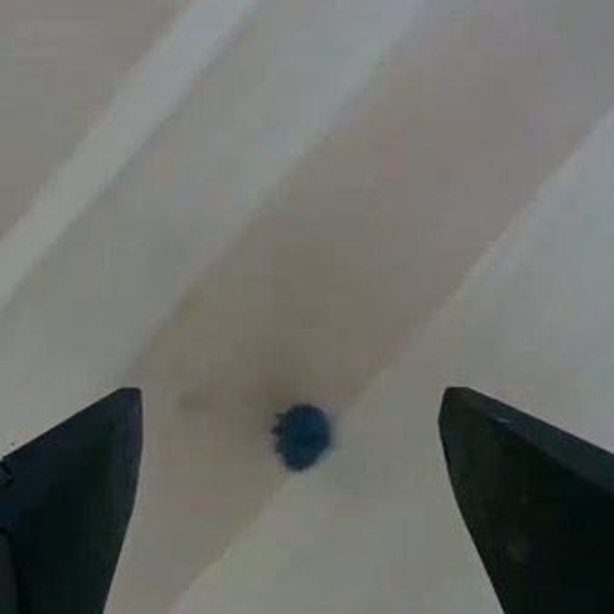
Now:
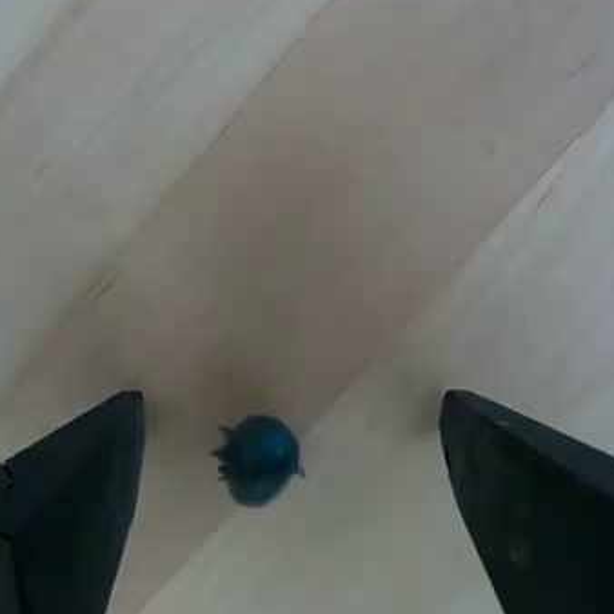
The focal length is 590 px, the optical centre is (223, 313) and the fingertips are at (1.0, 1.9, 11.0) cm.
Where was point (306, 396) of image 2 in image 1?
[338, 389]
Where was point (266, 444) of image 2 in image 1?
[307, 426]
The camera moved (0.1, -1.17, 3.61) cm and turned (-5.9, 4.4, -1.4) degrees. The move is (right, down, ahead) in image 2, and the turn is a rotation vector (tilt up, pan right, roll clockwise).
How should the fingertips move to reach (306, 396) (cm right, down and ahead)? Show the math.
In image 1: (338, 389)
Lens distortion: small
Corrected for the turn = (338, 389) rotated by (5.9, -4.4, 1.4) degrees = (290, 329)
Shift in y = 329 - 396 = -67 px
Pixels from centre = 329 - 313 = 16 px
Depth = (focal length · move down - pixels from centre · move ahead) / shift = (590 · (-1.17) - 16 · 3.61) / (-67) = (-690.3 - 57.76) / (-67) = -748.06 / (-67) = 11.2 cm
Right of the camera = (x - centre x) · depth / focal length = (306 - 223) · 11.2 / 590 = 1.6 cm
Down from the camera = (y - centre y) · depth / focal length = (396 - 313) · 11.2 / 590 = 1.6 cm
Offset = (right, down, depth) - fingertips = (1.6, 1.6, 11.2) - (1.0, 1.9, 11.0) = (0.6, -0.3, 0.2) cm
Between the fingers? yes
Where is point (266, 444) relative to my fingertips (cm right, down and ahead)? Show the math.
In image 1: (307, 426)
Lens distortion: small
Corrected for the turn = (307, 426) rotated by (5.9, -4.4, 1.4) degrees = (258, 365)
Shift in y = 365 - 444 = -79 px
Pixels from centre = 365 - 313 = 52 px
Depth = (focal length · move down - pixels from centre · move ahead) / shift = (590 · (-1.17) - 52 · 3.61) / (-79) = (-690.3 - 187.72) / (-79) = -878.02 / (-79) = 11.1 cm
Right of the camera = (x - centre x) · depth / focal length = (266 - 223) · 11.1 / 590 = 0.8 cm
Down from the camera = (y - centre y) · depth / focal length = (444 - 313) · 11.1 / 590 = 2.5 cm
Offset = (right, down, depth) - fingertips = (0.8, 2.5, 11.1) - (1.0, 1.9, 11.0) = (-0.2, 0.6, 0.1) cm
Between the fingers? yes
